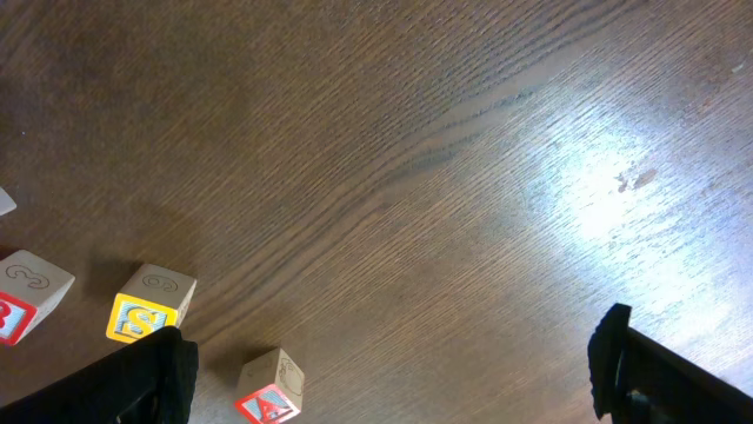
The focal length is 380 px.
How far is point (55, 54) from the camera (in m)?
0.173
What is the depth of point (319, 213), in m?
0.215
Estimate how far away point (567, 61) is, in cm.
19.7
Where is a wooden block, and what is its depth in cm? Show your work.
Location: (271, 383)
Edge pixels: (238, 384), (301, 388)
Size in the image = √((301 − 238)² + (388 − 384)²) = 63 px
Physical size ≈ 3.9 cm
Depth = focal length × physical size / size in the image = 380 × 3.9 / 63 = 23.5 cm
